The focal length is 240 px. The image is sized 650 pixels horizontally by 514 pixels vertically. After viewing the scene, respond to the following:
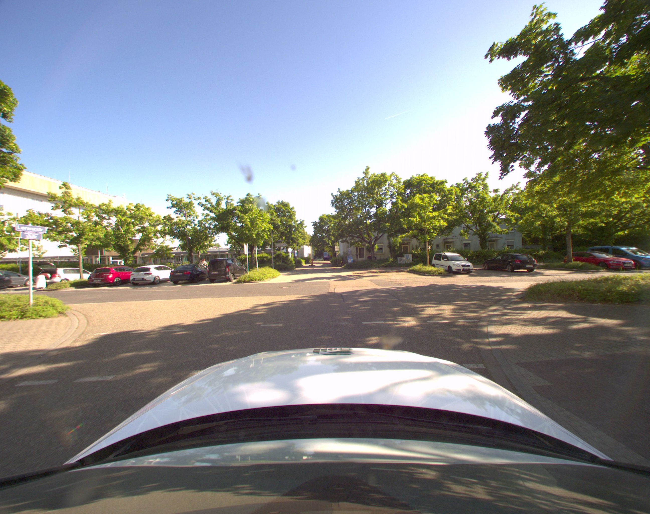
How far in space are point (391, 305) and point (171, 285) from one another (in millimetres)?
16627

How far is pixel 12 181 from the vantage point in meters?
10.8

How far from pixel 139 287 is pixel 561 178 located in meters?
24.3

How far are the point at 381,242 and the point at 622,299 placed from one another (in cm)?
3135

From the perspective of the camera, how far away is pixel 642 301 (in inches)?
240

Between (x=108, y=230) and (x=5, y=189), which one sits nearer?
(x=5, y=189)

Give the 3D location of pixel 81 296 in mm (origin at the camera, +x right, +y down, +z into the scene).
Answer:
(-12801, 2064, 12556)

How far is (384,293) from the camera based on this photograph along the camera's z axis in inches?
377

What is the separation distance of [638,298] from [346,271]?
18165 mm

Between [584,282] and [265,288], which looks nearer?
[584,282]

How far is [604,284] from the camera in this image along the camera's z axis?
22.5ft

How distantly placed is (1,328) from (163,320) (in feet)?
12.1

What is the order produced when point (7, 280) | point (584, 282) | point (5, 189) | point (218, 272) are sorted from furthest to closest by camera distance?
point (7, 280) > point (218, 272) > point (5, 189) > point (584, 282)

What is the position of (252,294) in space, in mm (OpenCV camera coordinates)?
(-3399, 1673, 10717)

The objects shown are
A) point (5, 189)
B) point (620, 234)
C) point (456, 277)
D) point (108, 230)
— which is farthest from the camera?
point (620, 234)

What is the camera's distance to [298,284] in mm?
14150

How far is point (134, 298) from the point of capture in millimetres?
11052

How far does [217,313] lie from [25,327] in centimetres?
450

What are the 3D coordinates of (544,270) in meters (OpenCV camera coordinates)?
(16.54, 1.14, 18.75)

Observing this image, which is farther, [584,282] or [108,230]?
[108,230]

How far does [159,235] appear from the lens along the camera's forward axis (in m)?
26.0

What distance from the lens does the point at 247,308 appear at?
7.51 metres

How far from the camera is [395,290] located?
10397 mm
